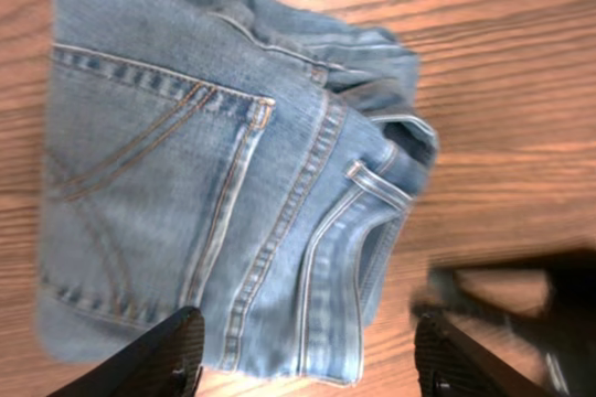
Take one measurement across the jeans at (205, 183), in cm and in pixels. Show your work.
True span ≈ 25.0 cm
Endpoints: (44, 171), (413, 200)
Span in the image = √((413 − 44)² + (200 − 171)²) = 370 px
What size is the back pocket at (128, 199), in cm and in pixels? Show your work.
True span ≈ 16.6 cm
Endpoints: (97, 308), (166, 70)
Span in the image = √((166 − 97)² + (308 − 70)²) = 248 px
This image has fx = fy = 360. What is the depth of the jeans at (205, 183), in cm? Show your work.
Distance from the camera = focal length × true span ÷ span in the image = 360 × 25.0 ÷ 370 = 24.3 cm
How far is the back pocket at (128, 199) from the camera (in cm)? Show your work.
Distance from the camera = focal length × true span ÷ span in the image = 360 × 16.6 ÷ 248 = 24.1 cm
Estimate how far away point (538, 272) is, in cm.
17.5
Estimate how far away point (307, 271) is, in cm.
26.5
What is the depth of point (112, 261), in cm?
23.7
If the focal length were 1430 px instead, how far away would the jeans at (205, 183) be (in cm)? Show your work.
Distance from the camera = focal length × true span ÷ span in the image = 1430 × 25.0 ÷ 370 = 96.6 cm
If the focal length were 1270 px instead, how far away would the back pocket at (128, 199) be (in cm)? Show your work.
Distance from the camera = focal length × true span ÷ span in the image = 1270 × 16.6 ÷ 248 = 85.0 cm
